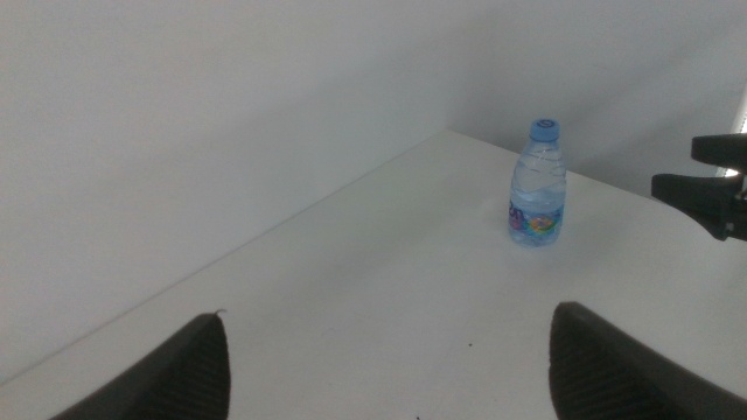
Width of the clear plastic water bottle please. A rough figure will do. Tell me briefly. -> Approximately 6 cm.
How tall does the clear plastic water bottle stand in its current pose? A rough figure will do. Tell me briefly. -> It's 15 cm tall.
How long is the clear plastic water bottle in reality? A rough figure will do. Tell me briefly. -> It measures roughly 16 cm.
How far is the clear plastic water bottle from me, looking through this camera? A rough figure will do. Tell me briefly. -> That's 61 cm.
